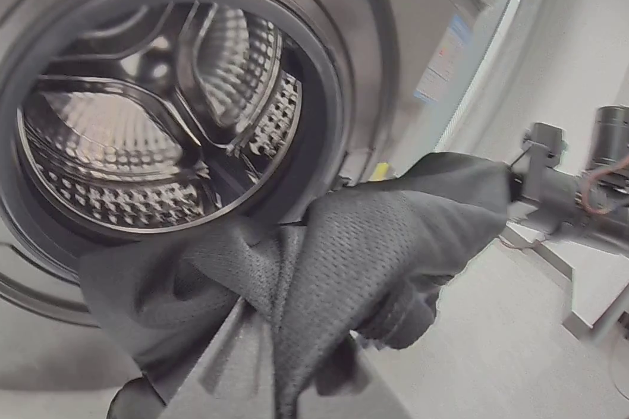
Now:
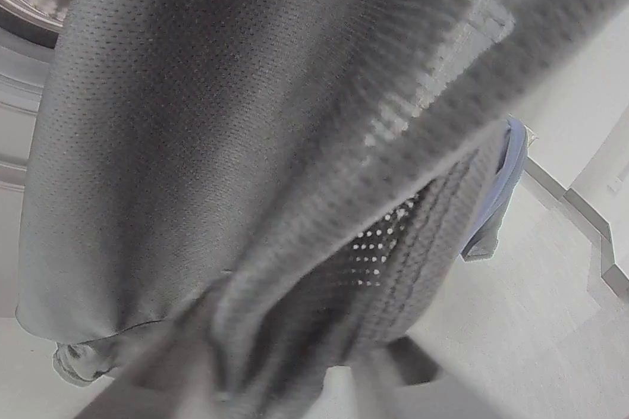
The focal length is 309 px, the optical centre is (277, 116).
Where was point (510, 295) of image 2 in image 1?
[456, 352]
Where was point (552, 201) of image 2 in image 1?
[519, 256]
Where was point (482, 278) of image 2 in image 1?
[430, 340]
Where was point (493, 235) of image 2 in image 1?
[431, 309]
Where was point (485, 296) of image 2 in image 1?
[431, 355]
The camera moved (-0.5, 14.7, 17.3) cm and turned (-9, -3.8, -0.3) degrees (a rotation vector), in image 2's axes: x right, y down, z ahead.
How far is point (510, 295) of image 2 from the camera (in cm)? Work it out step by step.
Same point in image 1: (456, 352)
Lens distortion: too large to triangulate
Estimated depth ~ 59.4 cm
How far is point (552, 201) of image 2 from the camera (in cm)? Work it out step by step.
Same point in image 1: (519, 256)
Lens distortion: too large to triangulate
Estimated depth ~ 157.2 cm
